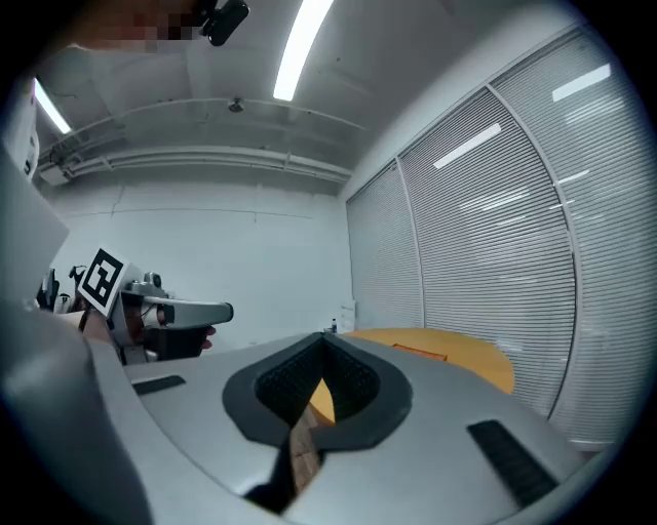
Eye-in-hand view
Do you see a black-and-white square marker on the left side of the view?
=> Yes, there is one.
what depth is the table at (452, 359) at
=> Approx. 0.52 metres
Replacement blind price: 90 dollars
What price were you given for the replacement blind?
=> 90 dollars
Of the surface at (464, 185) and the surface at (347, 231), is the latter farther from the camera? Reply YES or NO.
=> YES
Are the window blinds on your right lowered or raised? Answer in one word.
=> Lowered
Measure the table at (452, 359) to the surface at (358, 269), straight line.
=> Approx. 1.62 metres
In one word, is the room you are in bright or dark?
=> Bright
